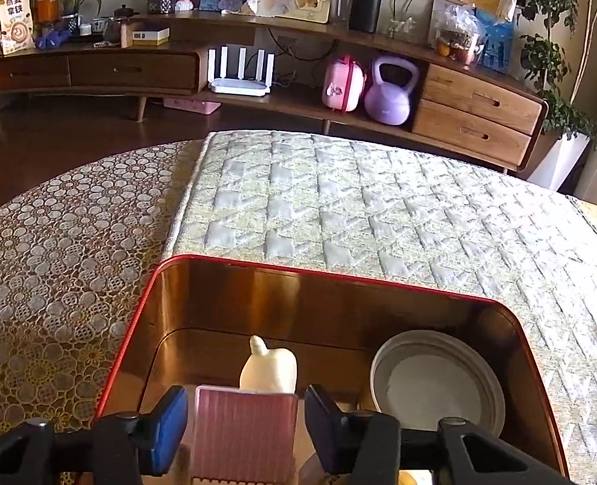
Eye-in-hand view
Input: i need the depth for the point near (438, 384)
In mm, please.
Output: It's 190 millimetres away.
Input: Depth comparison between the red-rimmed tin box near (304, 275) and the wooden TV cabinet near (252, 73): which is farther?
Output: The wooden TV cabinet is the more distant one.
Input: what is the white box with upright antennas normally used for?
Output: It's a router, used to provide Wi-Fi and network access.
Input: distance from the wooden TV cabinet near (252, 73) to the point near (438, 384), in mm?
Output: About 1646 millimetres.
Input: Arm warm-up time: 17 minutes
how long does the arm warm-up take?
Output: 17 minutes
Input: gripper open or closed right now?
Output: The gripper is open, with its two blue-tipped fingers apart.
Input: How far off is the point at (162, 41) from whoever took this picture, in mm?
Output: Around 1464 millimetres.
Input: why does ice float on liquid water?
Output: Ice is less dense than liquid water, so it floats.
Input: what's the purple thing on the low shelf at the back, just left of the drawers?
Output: It looks like a purple kettlebell.
